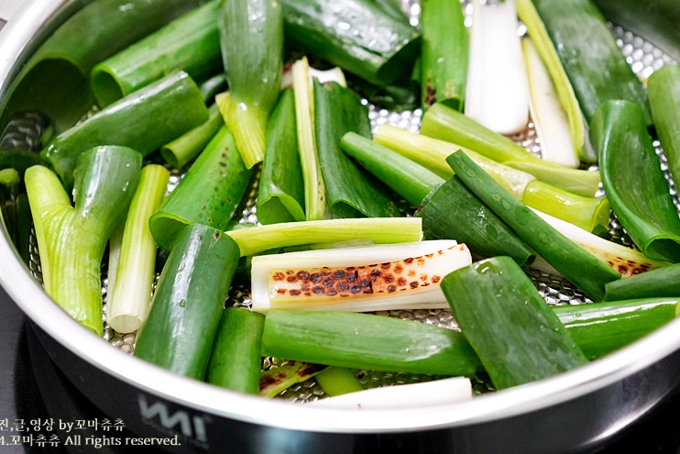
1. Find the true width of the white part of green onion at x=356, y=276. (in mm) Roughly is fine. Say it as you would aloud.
eighteen millimetres
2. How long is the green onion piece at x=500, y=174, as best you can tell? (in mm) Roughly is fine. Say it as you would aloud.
seventy-three millimetres
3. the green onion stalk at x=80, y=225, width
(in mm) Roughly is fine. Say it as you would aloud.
twenty-four millimetres
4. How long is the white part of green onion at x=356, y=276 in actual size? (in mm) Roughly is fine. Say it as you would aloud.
sixty millimetres
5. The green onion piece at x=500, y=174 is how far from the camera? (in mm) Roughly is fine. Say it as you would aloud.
three hundred seventy-four millimetres
